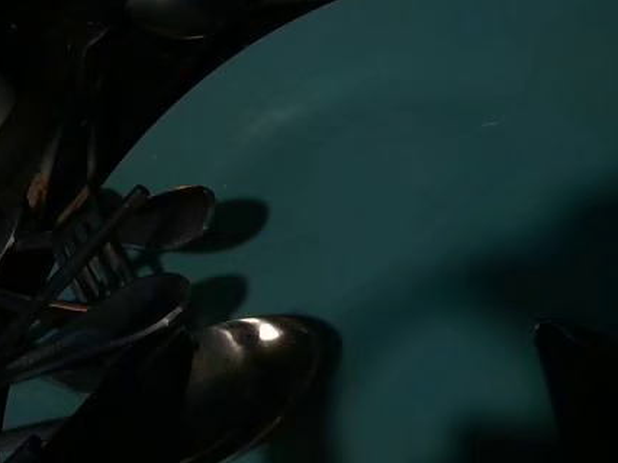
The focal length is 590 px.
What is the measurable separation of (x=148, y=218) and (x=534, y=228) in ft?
0.379

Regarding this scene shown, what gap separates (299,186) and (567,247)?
0.076 metres

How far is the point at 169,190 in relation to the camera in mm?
186

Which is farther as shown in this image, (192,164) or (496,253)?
(192,164)

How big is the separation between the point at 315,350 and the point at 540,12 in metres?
0.108

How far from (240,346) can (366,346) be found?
3.0 centimetres

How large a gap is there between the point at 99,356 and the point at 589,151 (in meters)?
0.124

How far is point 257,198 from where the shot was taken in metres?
0.176

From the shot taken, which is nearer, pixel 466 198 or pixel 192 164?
pixel 466 198

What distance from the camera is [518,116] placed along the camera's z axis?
0.146 metres

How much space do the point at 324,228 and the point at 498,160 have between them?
0.158 feet

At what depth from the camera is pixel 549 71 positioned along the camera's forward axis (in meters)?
0.149

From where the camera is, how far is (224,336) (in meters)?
0.142

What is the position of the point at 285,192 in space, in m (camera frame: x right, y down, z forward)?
(-0.007, -0.011, 0.172)

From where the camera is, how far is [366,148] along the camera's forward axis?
0.168 m

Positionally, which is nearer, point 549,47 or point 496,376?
point 496,376

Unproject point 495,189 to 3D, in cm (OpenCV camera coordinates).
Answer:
(4.5, -1.0, 14.0)

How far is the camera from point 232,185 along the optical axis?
0.598 ft

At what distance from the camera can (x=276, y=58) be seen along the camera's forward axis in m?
0.189

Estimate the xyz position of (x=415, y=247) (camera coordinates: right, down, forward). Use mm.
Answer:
(26, 4, 142)

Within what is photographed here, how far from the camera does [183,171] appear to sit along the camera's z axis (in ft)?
0.620
